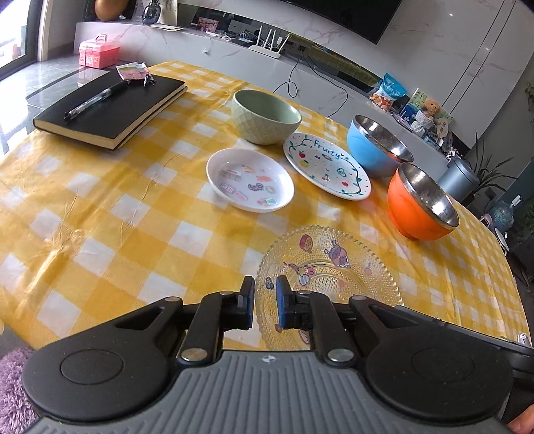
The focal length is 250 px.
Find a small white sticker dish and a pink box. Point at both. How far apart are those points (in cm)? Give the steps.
Small white sticker dish: pixel (250, 184), depth ≈ 26.2 cm
Pink box: pixel (98, 55), depth ≈ 103.3 cm
Offset in the image plane ≈ 147.2 cm
Depth offset = 103.3 - 26.2 = 77.1 cm
Distance = √(offset in the image plane² + depth offset²) = √(147.2² + 77.1²) = 166.2 cm
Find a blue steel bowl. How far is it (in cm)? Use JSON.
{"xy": [376, 147], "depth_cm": 32.9}
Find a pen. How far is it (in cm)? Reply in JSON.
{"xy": [96, 98], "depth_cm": 22.3}
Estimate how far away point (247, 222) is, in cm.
22.8
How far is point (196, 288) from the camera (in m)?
0.171
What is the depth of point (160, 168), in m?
0.231
